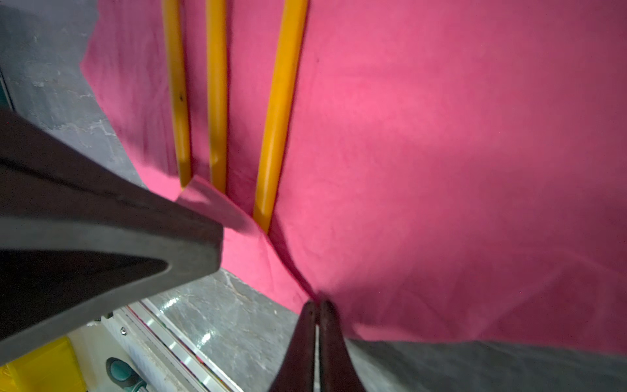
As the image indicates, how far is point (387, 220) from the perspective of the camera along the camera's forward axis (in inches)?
2.77

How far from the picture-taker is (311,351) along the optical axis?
0.067 m

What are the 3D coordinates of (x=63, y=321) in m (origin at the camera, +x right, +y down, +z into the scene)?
(-0.076, 0.038, 0.066)

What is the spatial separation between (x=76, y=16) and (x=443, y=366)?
265mm

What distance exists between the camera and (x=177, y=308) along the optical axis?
0.175 m

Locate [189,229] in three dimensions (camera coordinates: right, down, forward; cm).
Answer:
(-4.1, 1.2, 7.0)

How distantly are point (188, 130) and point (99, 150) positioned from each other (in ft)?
0.444

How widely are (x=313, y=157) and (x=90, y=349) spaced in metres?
0.595

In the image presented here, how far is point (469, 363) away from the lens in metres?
0.071

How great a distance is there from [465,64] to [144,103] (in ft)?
0.486

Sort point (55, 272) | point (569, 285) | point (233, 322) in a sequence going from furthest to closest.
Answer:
1. point (233, 322)
2. point (55, 272)
3. point (569, 285)

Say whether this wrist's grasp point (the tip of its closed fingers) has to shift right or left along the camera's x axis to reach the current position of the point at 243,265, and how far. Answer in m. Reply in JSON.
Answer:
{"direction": "left", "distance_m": 0.035}

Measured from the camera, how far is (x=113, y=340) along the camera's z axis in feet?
0.995

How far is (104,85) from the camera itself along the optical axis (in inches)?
5.48

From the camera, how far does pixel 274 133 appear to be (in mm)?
76

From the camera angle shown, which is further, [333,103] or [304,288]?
[304,288]

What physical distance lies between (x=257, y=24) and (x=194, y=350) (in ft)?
0.718

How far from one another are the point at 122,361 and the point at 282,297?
33.4cm

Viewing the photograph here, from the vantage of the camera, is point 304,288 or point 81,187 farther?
point 304,288

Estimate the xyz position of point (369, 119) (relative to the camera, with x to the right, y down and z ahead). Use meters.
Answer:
(0.015, -0.019, 0.064)

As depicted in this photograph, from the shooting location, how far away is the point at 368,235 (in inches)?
2.94

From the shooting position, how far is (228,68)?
0.086 meters

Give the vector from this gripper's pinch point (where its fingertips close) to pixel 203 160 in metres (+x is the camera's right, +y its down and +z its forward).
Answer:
(-0.054, -0.063, 0.013)

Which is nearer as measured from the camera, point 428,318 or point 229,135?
point 428,318

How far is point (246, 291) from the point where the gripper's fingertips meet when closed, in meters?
0.048

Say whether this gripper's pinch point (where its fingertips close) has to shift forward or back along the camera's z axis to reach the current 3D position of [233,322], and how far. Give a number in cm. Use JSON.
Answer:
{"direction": "forward", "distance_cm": 4.4}

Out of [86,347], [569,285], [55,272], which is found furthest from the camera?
[86,347]
